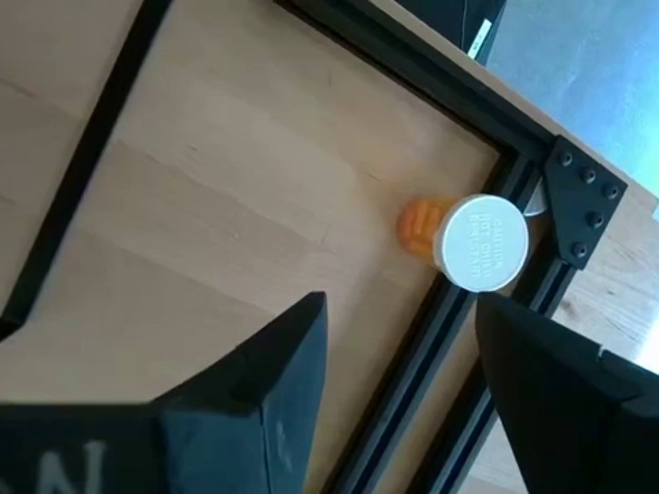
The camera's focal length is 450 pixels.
The estimated depth of the white cap at (477, 246) from the camera is 7.8 inches.
The z-distance from the camera to the point at (530, 438) is 3.2 inches.
From the lens, the point at (245, 423) is about 2.2 inches away.
A string stretched from the point at (357, 350) to the white cap at (477, 246) would measure 4.1 inches.
